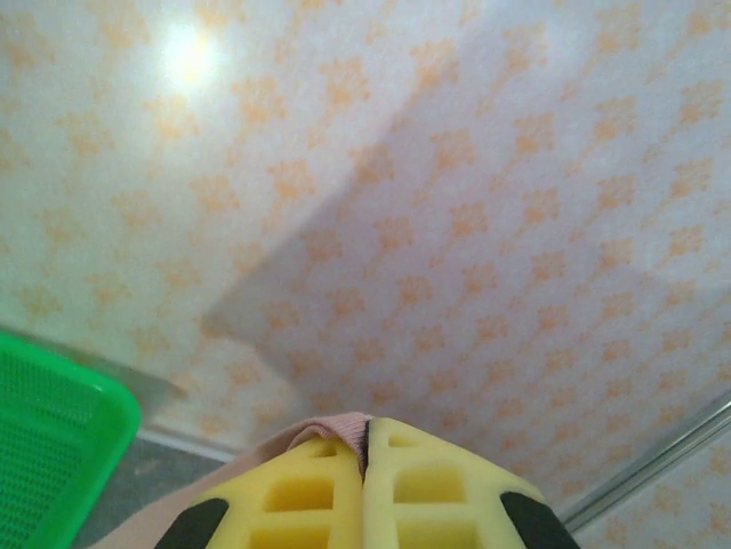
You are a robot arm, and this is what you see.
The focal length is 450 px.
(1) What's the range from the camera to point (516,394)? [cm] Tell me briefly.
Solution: From the lens, point (516,394) is about 75 cm away.
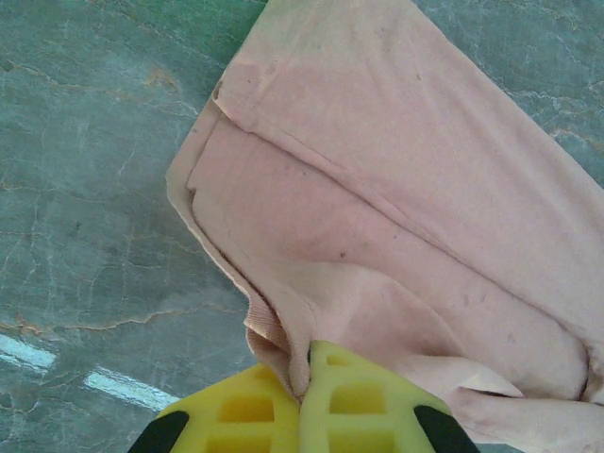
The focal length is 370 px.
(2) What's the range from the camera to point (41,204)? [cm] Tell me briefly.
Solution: From the lens, point (41,204) is about 19 cm away.
